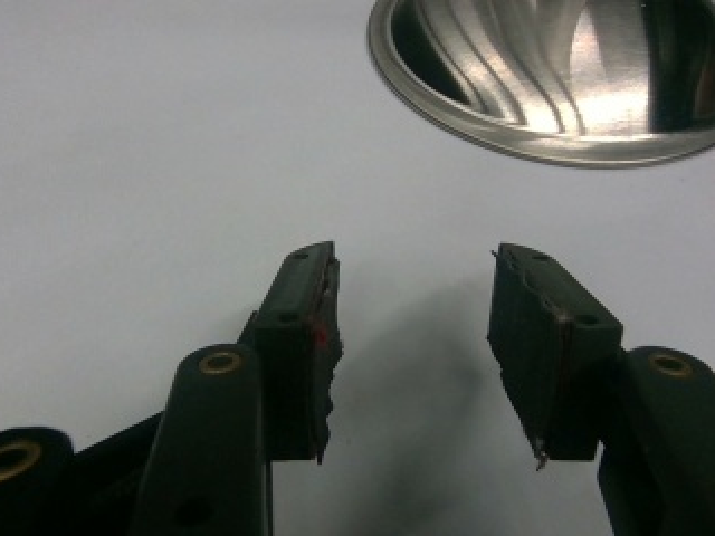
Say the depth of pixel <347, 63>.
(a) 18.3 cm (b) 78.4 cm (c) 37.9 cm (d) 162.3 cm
(a)
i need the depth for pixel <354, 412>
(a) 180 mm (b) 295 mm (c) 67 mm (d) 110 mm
(d)
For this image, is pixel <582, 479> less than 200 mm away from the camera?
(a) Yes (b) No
(a)
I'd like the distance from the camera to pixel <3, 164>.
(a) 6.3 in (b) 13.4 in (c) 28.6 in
(a)
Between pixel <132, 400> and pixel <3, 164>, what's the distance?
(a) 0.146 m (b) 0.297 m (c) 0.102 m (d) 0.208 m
(c)
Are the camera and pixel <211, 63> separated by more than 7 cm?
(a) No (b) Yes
(b)
